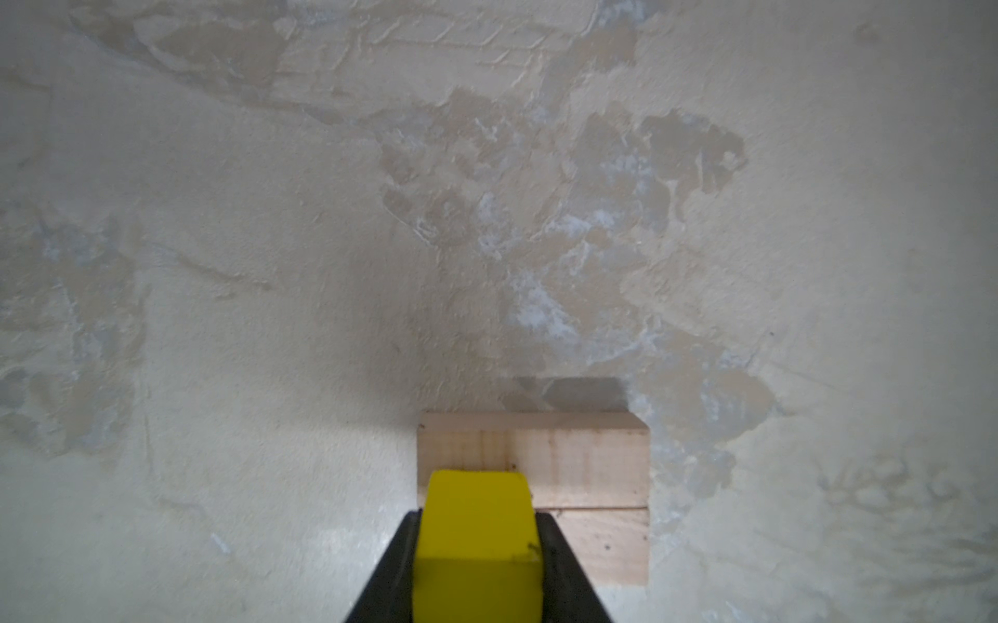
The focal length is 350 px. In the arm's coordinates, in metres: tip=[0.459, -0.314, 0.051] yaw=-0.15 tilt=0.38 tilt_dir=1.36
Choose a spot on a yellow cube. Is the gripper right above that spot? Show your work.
Yellow cube: at (476, 565)
Where the gripper would land: (476, 502)
Offset right in the picture ~ -0.001 m
Offset up in the picture ~ -0.002 m
Picture right, in the arm's axes = (cos(yaw), sin(yaw)) = (cos(-0.15), sin(-0.15)) = (0.989, -0.149)
Picture up, in the arm's axes = (-sin(yaw), cos(yaw)) = (0.149, 0.989)
Move = offset right * picture right + offset up * picture up = -0.001 * (0.989, -0.149) + (-0.002) * (0.149, 0.989) = (-0.001, -0.002) m
New position = tip + move = (0.459, -0.314) + (-0.001, -0.002) = (0.458, -0.316) m
Length of the move = sqrt((-0.001)**2 + (-0.002)**2) = 0.002 m
Lined up (within 0.02 m)? 0.002 < 0.02, so yes
